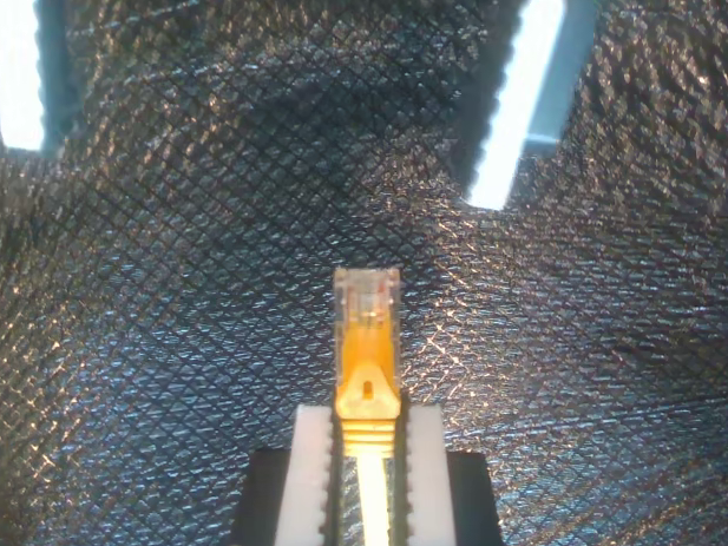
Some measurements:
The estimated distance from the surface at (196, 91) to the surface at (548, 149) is 18.9 cm.
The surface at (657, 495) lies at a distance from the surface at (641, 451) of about 2.5 cm.
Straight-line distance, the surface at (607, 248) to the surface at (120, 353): 26.8 cm.
